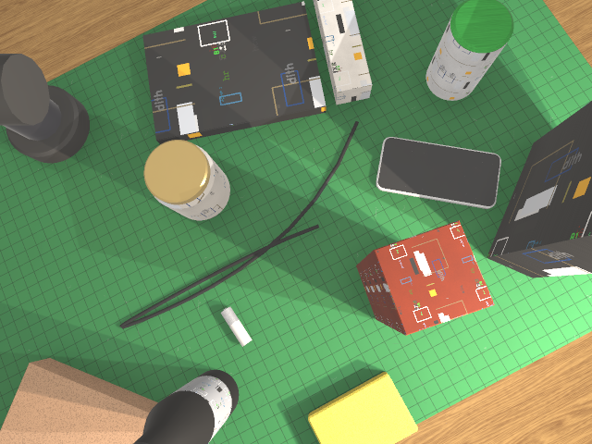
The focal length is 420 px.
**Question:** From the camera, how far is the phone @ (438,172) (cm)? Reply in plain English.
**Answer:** The range from the camera to the phone @ (438,172) is 54.0 cm.

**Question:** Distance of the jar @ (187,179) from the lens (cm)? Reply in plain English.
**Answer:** In camera coordinates, the jar @ (187,179) has a depth of 46.1 cm.

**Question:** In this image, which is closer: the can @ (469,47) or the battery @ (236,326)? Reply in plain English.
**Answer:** Of the can @ (469,47) and the battery @ (236,326), nearest the camera position is the can.

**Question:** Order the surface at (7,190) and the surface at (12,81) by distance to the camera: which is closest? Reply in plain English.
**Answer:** Between the surface at (12,81) and the surface at (7,190), the nearer to the camera turns out to be the surface at (12,81).

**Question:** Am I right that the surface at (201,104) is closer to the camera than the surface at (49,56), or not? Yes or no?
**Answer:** yes

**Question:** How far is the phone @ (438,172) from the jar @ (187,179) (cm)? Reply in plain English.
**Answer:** The distance of the phone @ (438,172) from the jar @ (187,179) is about 31.2 cm.

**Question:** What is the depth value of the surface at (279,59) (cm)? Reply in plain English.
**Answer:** The photo places the surface at (279,59) at a depth of 57.0 cm.

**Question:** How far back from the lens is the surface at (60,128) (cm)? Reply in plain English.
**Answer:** The surface at (60,128) sits 55.9 cm from the camera.

